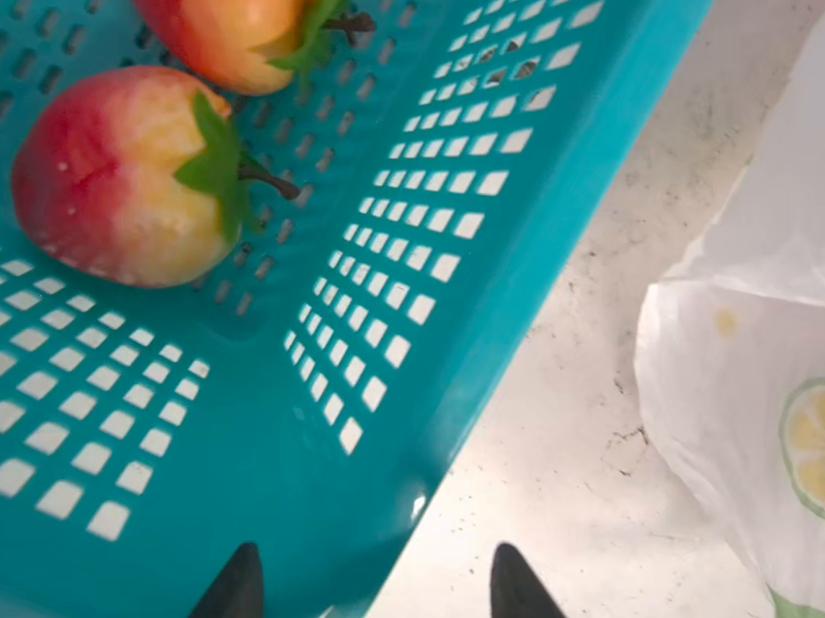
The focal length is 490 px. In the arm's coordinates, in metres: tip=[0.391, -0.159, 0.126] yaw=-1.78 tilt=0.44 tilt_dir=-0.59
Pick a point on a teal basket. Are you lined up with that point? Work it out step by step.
Teal basket: pixel (3, 445)
Going straight down, the gripper lands at: (377, 574)
Gap right in the picture ≈ -0.076 m
Gap up in the picture ≈ 0.022 m
Picture right, in the arm's axes = (cos(yaw), sin(yaw)) = (cos(-1.78), sin(-1.78)) = (-0.208, -0.978)
Picture up, in the arm's axes = (-sin(yaw), cos(yaw)) = (0.978, -0.208)
Move = gap right × picture right + gap up × picture up = -0.076 × (-0.208, -0.978) + 0.022 × (0.978, -0.208) = (0.037, 0.070) m
Target = tip + move = (0.391, -0.159) + (0.037, 0.070) = (0.428, -0.089) m
Length of the move = √(0.037² + 0.070²) = 0.079 m
Lined up (within 0.02 m)? 0.079 ≥ 0.02, so no
